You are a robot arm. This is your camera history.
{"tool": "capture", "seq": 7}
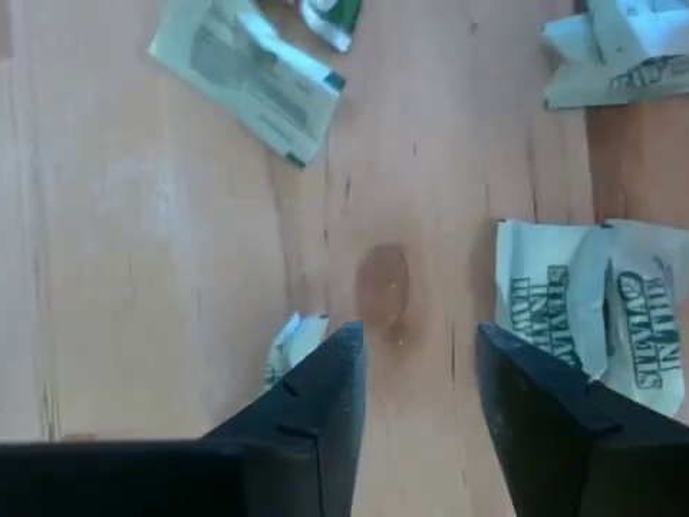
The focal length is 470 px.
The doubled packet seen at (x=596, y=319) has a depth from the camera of 13.0 centimetres.
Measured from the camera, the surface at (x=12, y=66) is 16.5 centimetres away.
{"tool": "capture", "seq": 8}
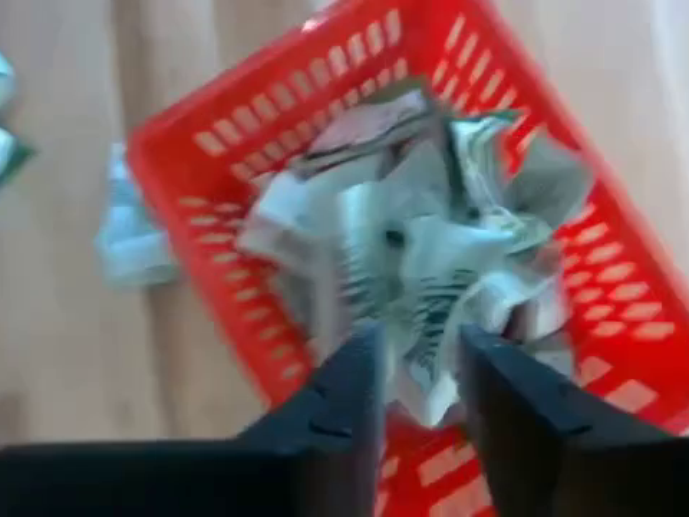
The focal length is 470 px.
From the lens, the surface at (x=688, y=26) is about 18.2 centimetres away.
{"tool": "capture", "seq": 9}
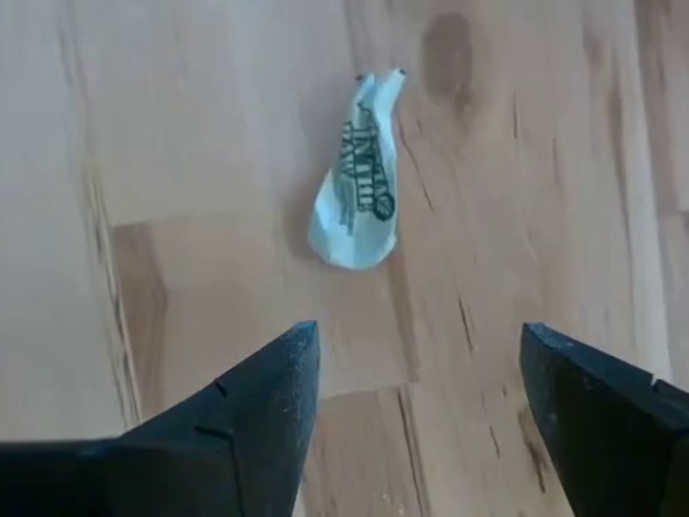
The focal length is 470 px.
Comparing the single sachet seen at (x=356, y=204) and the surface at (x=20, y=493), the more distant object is the single sachet seen at (x=356, y=204).
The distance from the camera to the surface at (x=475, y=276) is 15.0 centimetres.
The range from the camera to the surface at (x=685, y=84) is 14.8 centimetres.
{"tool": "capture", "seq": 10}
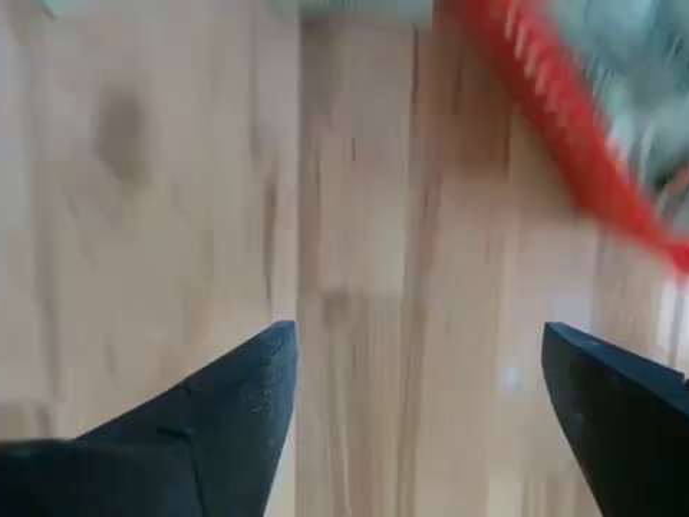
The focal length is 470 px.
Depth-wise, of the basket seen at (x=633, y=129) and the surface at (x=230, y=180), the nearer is the basket seen at (x=633, y=129).
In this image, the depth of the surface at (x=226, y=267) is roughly 19.0 centimetres.
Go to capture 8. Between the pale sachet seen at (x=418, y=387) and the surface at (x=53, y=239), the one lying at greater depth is the surface at (x=53, y=239).
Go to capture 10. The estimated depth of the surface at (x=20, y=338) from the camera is 18.6 centimetres.
